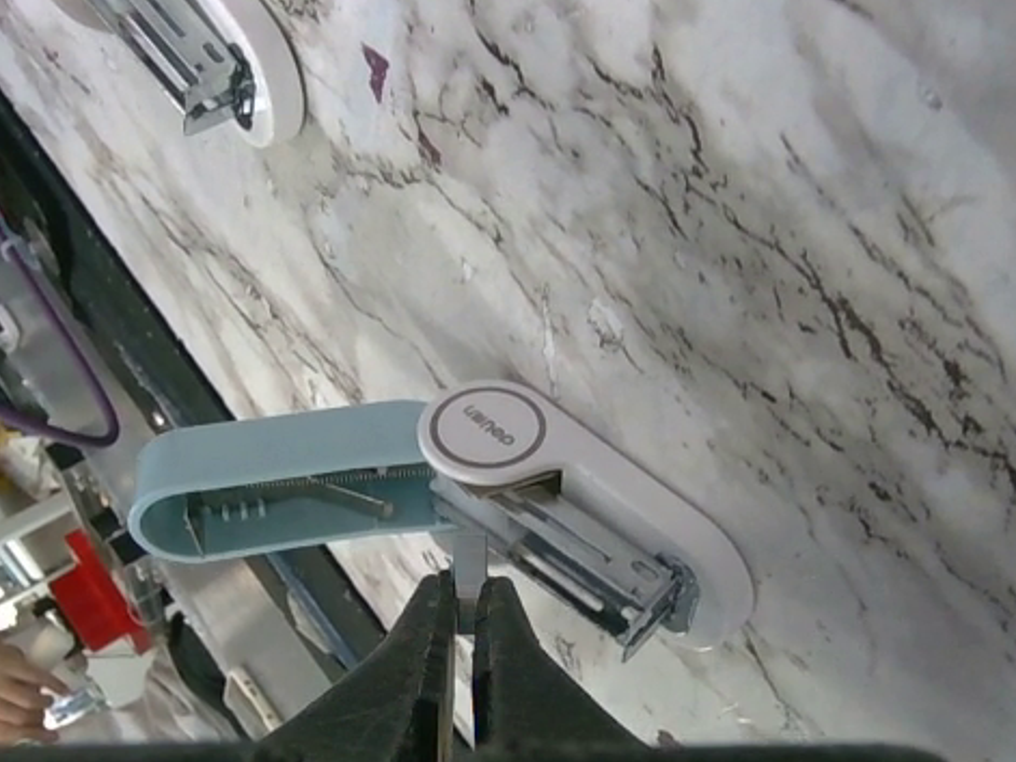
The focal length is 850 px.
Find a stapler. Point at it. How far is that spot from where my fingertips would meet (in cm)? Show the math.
Where the fingertips would meet: pixel (478, 594), depth ~ 14.9 cm
Stapler: pixel (488, 460), depth ~ 15.0 cm
Forward = object depth - fingertip depth = 15.0 - 14.9 = 0.1 cm
Right of the fingertips ~ 0.2 cm
Down from the fingertips ~ -2.3 cm
Distance = sqrt(forward**2 + right**2 + down**2) = sqrt(0.1**2 + 0.2**2 + (-2.3)**2) = 2.3 cm
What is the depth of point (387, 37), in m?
0.141
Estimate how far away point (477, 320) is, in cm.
16.5
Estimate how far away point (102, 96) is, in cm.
26.4
